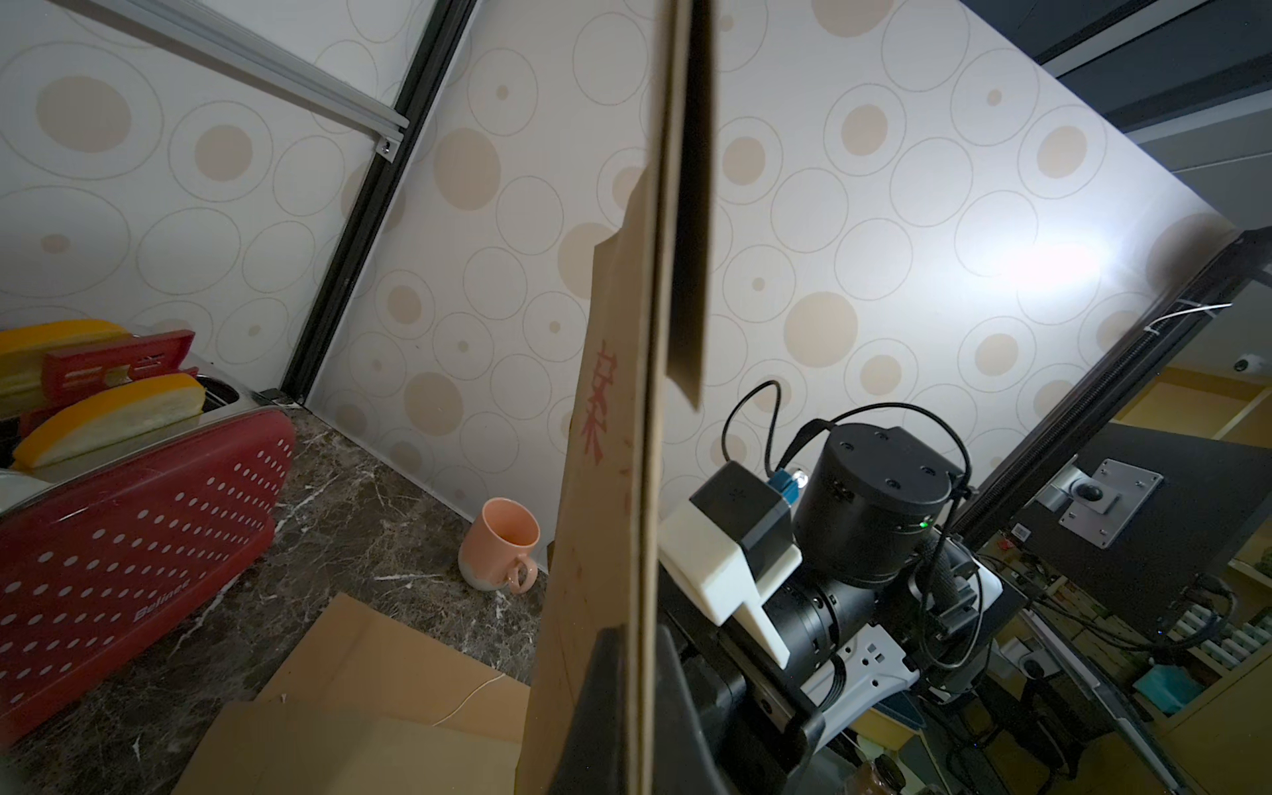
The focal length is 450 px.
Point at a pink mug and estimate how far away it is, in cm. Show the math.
Pixel: (487, 553)
Opposite edges: (463, 541), (533, 548)
Size in the image = √((533 − 463)² + (548 − 541)²) = 70 px
Actual size ≈ 10.0 cm
Distance from the camera = focal length × actual size ÷ size in the image = 450 × 10.0 ÷ 70 = 64.3 cm
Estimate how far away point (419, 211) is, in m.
0.69
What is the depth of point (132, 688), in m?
0.35
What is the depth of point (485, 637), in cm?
57.4
